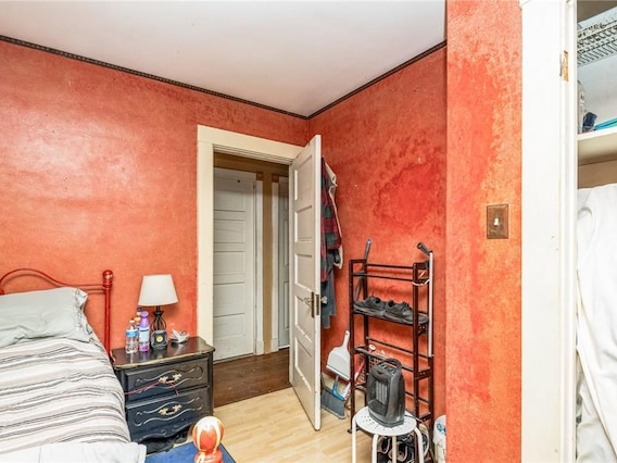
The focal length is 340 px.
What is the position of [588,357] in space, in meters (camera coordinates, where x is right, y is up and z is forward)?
(0.71, -0.32, 0.84)

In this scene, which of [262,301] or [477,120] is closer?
[477,120]

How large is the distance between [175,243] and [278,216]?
183cm

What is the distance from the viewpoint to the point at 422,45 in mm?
2095

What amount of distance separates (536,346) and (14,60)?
3.06 metres

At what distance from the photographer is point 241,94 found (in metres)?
2.84

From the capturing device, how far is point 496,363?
1012mm

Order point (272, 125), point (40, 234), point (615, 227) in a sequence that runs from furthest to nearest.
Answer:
1. point (272, 125)
2. point (40, 234)
3. point (615, 227)

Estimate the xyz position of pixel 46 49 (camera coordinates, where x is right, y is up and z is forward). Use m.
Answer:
(-1.67, 1.16, 2.25)

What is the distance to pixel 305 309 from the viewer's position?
276cm

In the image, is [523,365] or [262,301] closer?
[523,365]

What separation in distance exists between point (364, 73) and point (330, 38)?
1.65 ft

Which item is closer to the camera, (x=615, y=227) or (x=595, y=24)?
(x=615, y=227)

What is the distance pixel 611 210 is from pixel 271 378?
3255mm

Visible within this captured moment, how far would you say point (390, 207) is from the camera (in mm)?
2417

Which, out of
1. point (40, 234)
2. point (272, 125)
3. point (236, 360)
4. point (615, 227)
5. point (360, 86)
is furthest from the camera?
point (236, 360)

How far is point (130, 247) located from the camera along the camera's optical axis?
2.51 meters

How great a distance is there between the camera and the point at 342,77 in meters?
2.53

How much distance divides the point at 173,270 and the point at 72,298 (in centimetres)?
66

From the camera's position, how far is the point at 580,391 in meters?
0.87

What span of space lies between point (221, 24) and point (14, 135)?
1.46 m

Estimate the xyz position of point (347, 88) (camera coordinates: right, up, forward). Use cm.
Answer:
(31, 114, 271)

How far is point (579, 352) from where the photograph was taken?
2.79 feet
